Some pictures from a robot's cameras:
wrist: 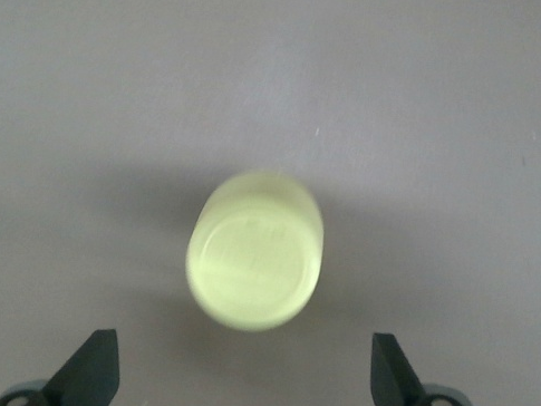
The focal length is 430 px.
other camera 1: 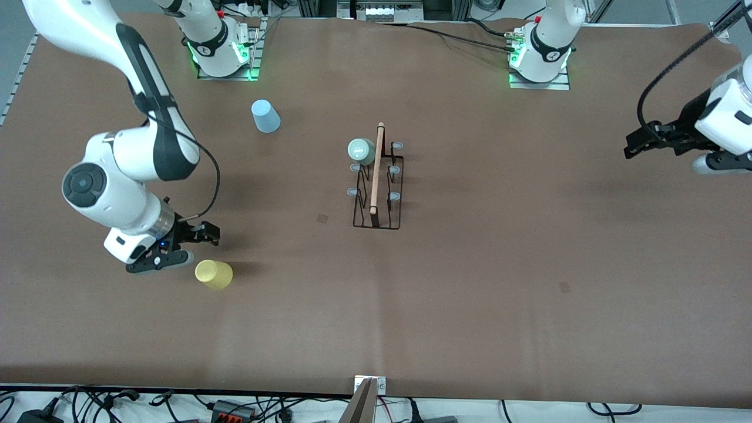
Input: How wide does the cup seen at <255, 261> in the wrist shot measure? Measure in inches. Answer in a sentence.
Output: The real width of the cup seen at <255, 261> in the wrist shot is roughly 2.2 inches.
